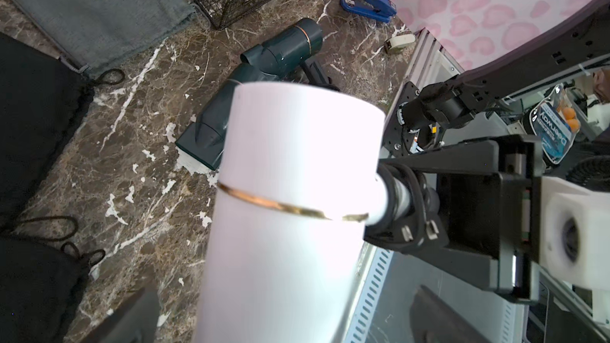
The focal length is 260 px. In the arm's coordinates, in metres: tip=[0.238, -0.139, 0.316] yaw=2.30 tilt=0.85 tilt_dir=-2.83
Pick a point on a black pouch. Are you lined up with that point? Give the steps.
Black pouch: at (2, 285)
Spot straight below the gripper: (282, 297)
Gap right in the image ≈ -0.192 m
Gap up in the image ≈ -0.031 m (measured in the arm's xy plane; from this camera angle, the point appears above the landing spot)
Image right, in the arm's axes = (cos(yaw), sin(yaw)) = (cos(2.30), sin(2.30)) = (-0.666, 0.746)
Image up, in the arm's axes = (-sin(yaw), cos(yaw)) = (-0.746, -0.666)
Move = gap right × image right + gap up × image up = -0.192 × (-0.666, 0.746) + (-0.031) × (-0.746, -0.666) = (0.151, -0.123) m
Goal = tip + move = (0.238, -0.139) + (0.151, -0.123) = (0.389, -0.262) m
Length of the move = √(0.151² + (-0.123)²) = 0.195 m
Lined up (within 0.02 m)? 0.195 ≥ 0.02, so no
